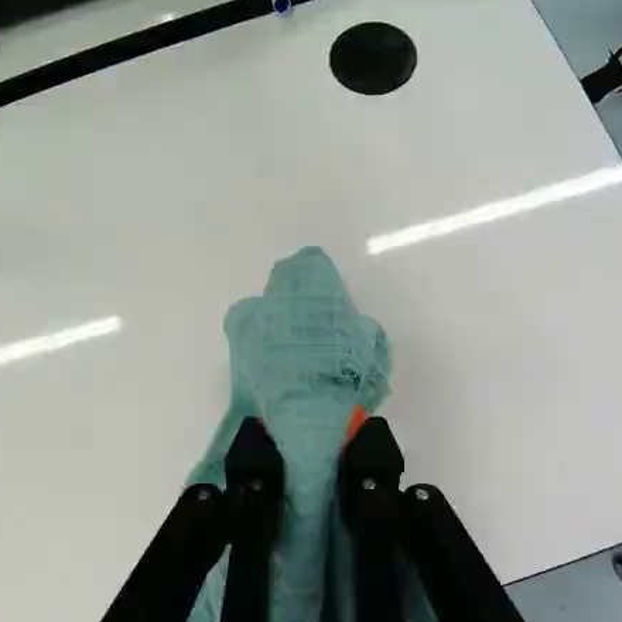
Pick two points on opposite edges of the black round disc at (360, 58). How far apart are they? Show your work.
Real span ~ 9.0 cm
Edges: (330, 58), (416, 58)
Span in the image = 416 - 330 = 86 px
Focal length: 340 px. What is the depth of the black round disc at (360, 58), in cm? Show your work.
Depth = focal length * real span / span in the image = 340 * 9.0 / 86 = 35.6 cm
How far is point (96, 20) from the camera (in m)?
0.37
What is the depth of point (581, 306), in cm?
30.3
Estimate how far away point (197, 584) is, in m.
0.11
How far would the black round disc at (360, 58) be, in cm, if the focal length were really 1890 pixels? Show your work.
Depth = focal length * real span / span in the image = 1890 * 9.0 / 86 = 197.8 cm
